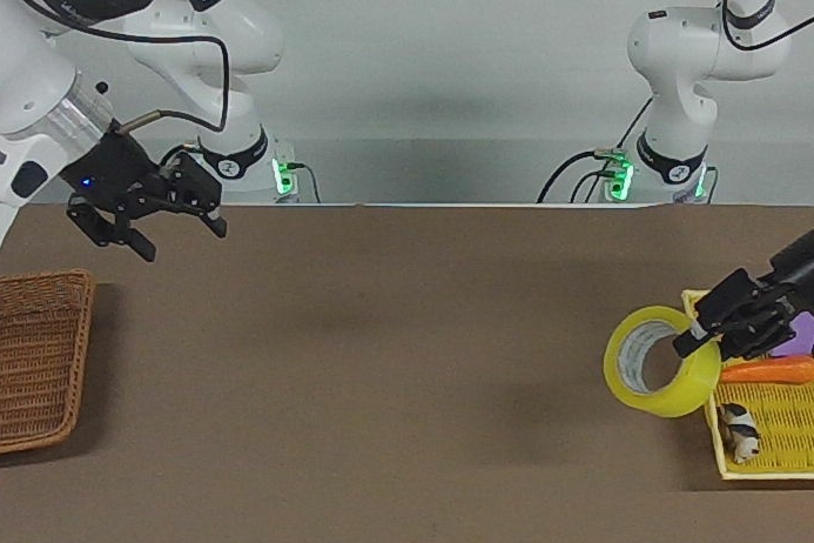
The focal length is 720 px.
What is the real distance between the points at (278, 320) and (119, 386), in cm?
24.3
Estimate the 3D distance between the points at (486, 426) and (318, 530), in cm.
26.4
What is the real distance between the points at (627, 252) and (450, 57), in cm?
80.3
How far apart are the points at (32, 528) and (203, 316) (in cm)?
36.9
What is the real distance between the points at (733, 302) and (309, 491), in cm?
56.3
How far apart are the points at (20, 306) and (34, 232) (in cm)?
18.9
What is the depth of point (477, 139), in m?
1.925
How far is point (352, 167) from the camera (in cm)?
198.5
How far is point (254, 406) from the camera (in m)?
1.010
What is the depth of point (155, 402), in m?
1.009
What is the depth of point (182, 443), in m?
0.971
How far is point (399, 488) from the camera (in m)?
0.940
